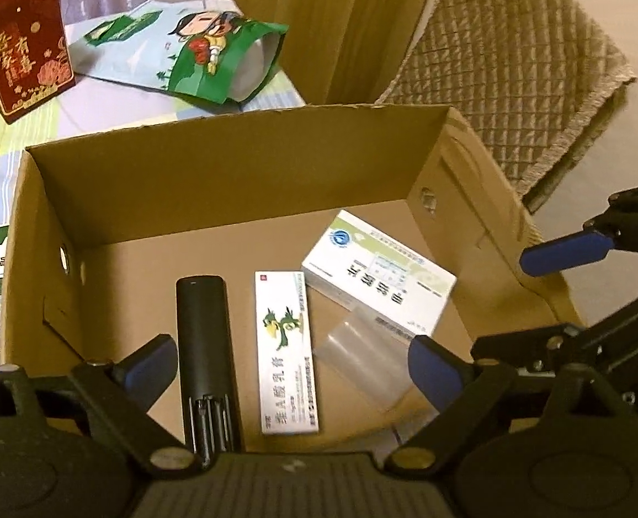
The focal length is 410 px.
I'm trying to figure out how much farther back the green snack bag near (192, 53) is than the white medicine box near (378, 274). Any idea? -> 0.066 metres
What distance is the red gift box near (22, 49) from the camera at? -> 0.318 metres
Which object has the greater depth, the long white ointment box near (286, 352) or the quilted chair near (517, 53)? -> The quilted chair
how far between point (354, 226) and the green snack bag near (192, 53) -> 0.265 metres
